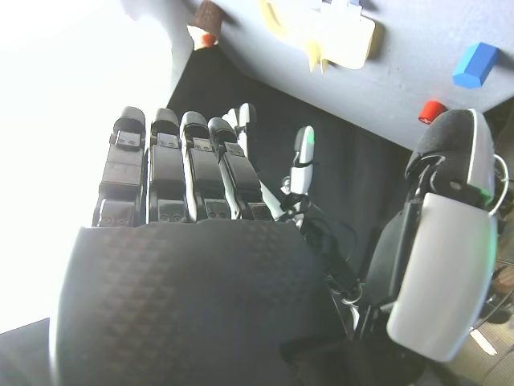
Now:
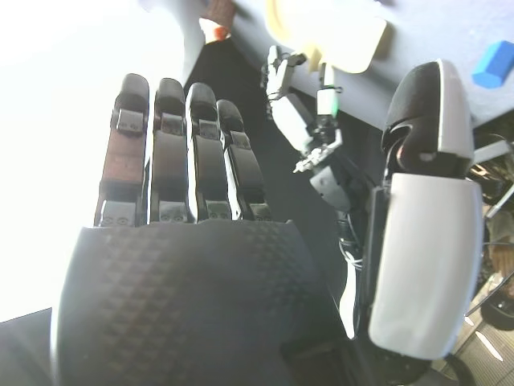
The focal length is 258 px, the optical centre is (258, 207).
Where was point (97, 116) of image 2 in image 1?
[86, 124]
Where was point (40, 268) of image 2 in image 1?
[31, 280]
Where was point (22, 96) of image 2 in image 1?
[9, 106]
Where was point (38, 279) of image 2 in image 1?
[30, 291]
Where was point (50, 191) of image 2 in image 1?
[40, 201]
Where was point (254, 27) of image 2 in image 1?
[242, 33]
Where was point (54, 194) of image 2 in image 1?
[44, 204]
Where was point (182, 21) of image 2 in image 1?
[170, 28]
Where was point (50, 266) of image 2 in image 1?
[42, 277]
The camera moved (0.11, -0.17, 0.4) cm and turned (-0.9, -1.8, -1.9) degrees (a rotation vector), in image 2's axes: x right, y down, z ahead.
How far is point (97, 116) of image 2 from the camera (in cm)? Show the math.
Same point in image 1: (86, 124)
Lens distortion: too large to triangulate
Depth ≈ 50.8 cm
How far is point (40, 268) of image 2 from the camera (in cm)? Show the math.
Same point in image 1: (31, 280)
Lens distortion: too large to triangulate
Depth ≈ 53.8 cm
